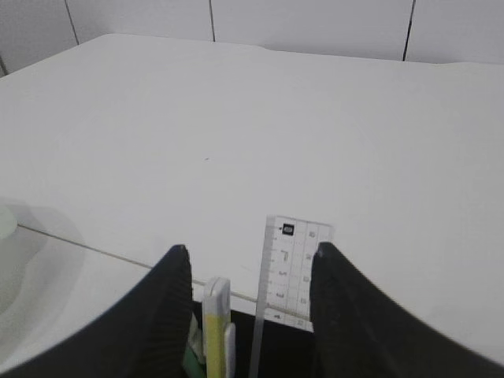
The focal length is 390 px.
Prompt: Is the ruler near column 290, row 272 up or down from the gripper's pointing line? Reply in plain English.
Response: For pointing at the ruler near column 290, row 272, the required vertical shift in the tool frame is down.

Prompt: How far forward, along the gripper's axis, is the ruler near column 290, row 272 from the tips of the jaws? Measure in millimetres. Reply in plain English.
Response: The approach-axis offset between the TCP and the ruler near column 290, row 272 is 35mm.

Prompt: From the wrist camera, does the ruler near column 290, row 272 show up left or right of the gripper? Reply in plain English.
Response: Relative to the end effector, the ruler near column 290, row 272 falls on the right.

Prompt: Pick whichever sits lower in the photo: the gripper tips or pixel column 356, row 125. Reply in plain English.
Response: The gripper tips are lower in the photo.

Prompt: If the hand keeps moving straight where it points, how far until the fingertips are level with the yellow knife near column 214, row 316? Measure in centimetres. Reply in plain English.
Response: Measured along the approach axis, the fingertips are short of the yellow knife near column 214, row 316 by 2.6cm.

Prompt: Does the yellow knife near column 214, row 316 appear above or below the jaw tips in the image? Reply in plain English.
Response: In the image, the yellow knife near column 214, row 316 is below the jaw tips.

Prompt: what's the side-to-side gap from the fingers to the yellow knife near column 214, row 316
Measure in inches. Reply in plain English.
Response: Taken left-right from the claw, the yellow knife near column 214, row 316 is located 0.6in to the left.

